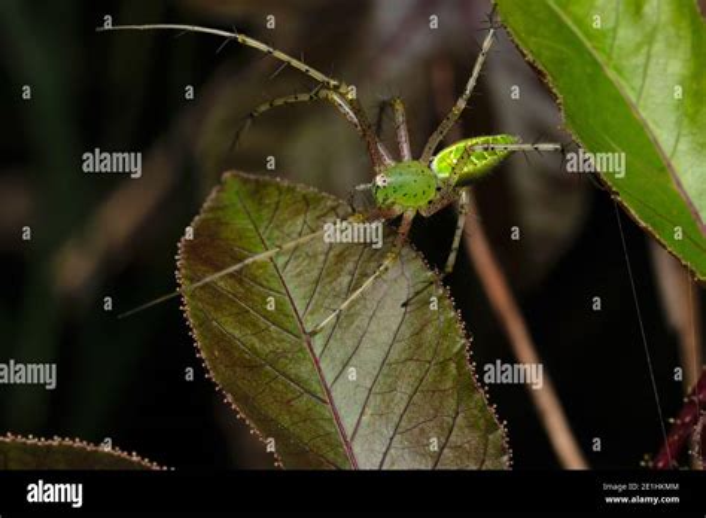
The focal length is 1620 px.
**Would you mind estimating how wide the green lynx spider at x=389, y=176 is? Answer in cm. No need to be exact.**
I'd estimate 4 cm.

**Let me know the depth of the thin twig at x=522, y=346. Answer in cm. No need to be exact.**
Depth: 17 cm.

